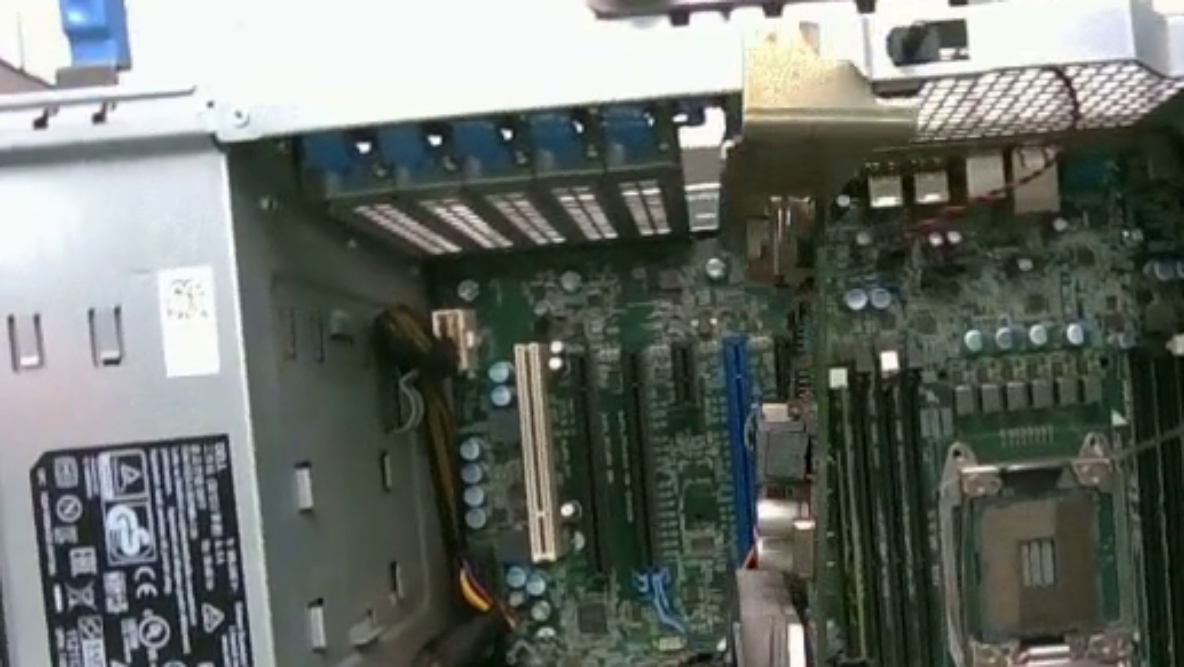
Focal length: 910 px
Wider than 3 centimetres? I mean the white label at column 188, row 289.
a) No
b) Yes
a
